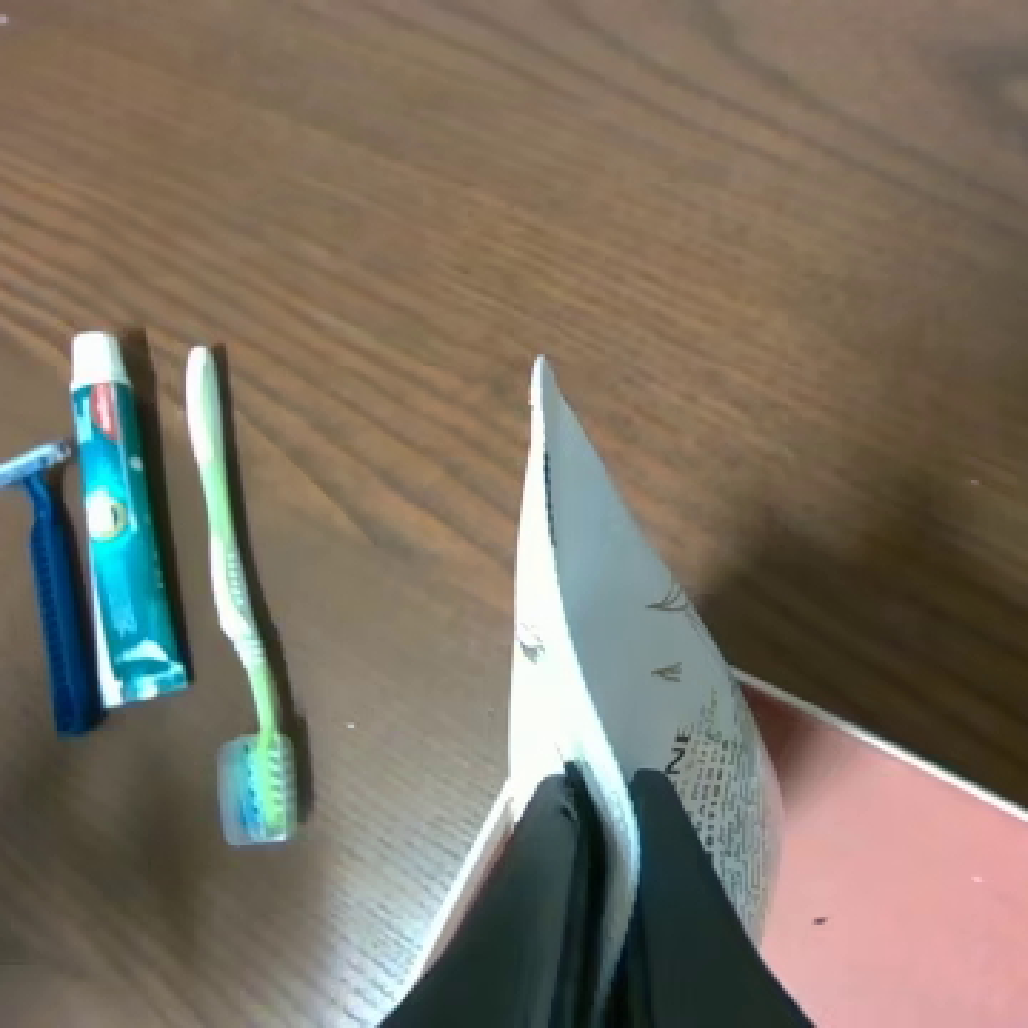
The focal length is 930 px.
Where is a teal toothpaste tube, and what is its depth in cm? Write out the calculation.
Pixel: (132, 618)
Edge pixels: (77, 336), (147, 698)
Span in pixels = sqrt((147 - 77)**2 + (698 - 336)**2) = 369 px
Physical span ~ 14.5 cm
Distance from the camera = focal length * physical span / span in pixels = 930 * 14.5 / 369 = 36.5 cm
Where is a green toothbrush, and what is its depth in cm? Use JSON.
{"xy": [258, 800], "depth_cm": 31.0}
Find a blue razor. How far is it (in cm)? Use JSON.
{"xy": [18, 472], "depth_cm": 36.7}
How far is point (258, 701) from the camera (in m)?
0.326
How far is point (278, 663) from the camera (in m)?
0.336
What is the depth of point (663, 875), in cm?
7.3
